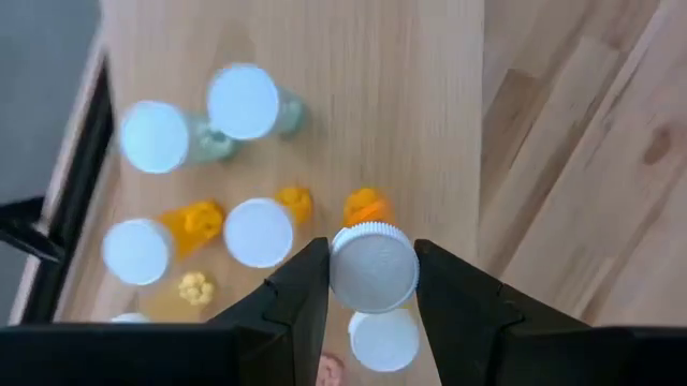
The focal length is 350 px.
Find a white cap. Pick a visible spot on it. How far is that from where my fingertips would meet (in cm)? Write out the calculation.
Where the fingertips would meet: at (377, 256), depth: about 11.0 cm
White cap: at (373, 262), depth: about 9.6 cm
Ahead = object depth - fingertip depth = 9.6 - 11.0 = -1.4 cm
Right of the fingertips: about -0.3 cm
Down from the fingertips: about -0.1 cm
Distance = sqrt(ahead^2 + right^2 + down^2) = sqrt((-1.4)^2 + (-0.3)^2 + (-0.1)^2) = 1.4 cm
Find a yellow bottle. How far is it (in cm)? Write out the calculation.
Pixel: (194, 221)
Opposite edges: (186, 207), (204, 243)
Size in pixels = sqrt((204 - 186)^2 + (243 - 207)^2) = 40 px
Real size: about 2.1 cm
Distance = focal length * real size / size in pixels = 350 * 2.1 / 40 = 18.4 cm
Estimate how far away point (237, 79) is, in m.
0.120
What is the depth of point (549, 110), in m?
0.310
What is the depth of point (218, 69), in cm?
17.9
